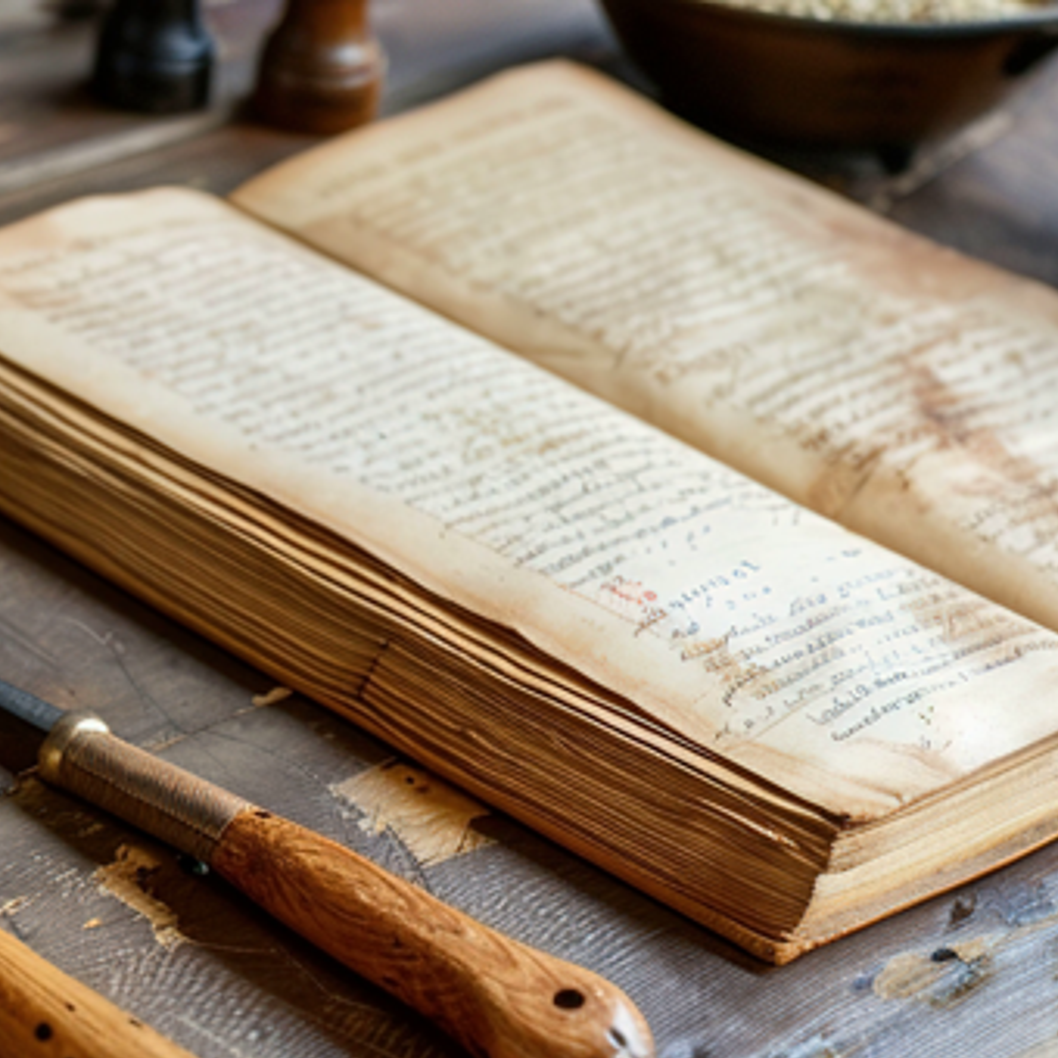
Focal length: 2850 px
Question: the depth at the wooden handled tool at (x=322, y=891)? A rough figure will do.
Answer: Roughly 0.49 m

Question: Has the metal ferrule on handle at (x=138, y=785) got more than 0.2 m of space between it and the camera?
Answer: Yes

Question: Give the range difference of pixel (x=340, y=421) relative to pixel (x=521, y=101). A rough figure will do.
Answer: Roughly -0.16 m

